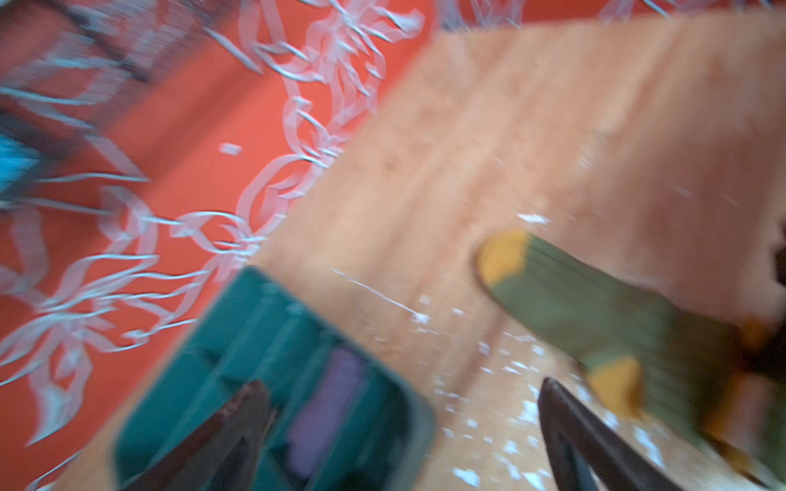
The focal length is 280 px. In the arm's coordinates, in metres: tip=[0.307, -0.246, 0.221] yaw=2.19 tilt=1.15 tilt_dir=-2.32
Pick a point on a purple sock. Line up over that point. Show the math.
Purple sock: pixel (332, 404)
Going straight down, the gripper lands at: (491, 432)
Gap right in the image ≈ -0.127 m
Gap up in the image ≈ 0.020 m
Image right, in the arm's axes = (cos(yaw), sin(yaw)) = (cos(2.19), sin(2.19)) = (-0.580, 0.814)
Image up, in the arm's axes = (-sin(yaw), cos(yaw)) = (-0.814, -0.580)
Move = gap right × image right + gap up × image up = -0.127 × (-0.580, 0.814) + 0.020 × (-0.814, -0.580) = (0.057, -0.115) m
New position = tip + move = (0.307, -0.246) + (0.057, -0.115) = (0.364, -0.361) m
Length of the move = √(0.057² + (-0.115)²) = 0.128 m
Lined up before the move (within 0.02 m)? 0.128 ≥ 0.02, so no
